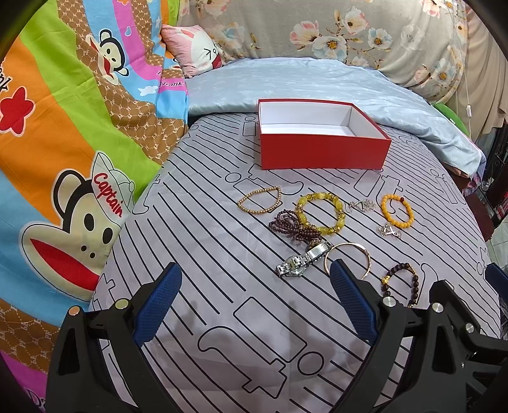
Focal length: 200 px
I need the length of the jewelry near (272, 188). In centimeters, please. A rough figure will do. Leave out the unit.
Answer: 6
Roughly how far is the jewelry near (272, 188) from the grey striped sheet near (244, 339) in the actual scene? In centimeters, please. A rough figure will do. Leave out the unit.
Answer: 20
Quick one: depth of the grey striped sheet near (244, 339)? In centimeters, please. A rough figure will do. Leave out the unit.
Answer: 16
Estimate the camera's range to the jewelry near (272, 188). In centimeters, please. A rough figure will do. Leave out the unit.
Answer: 29
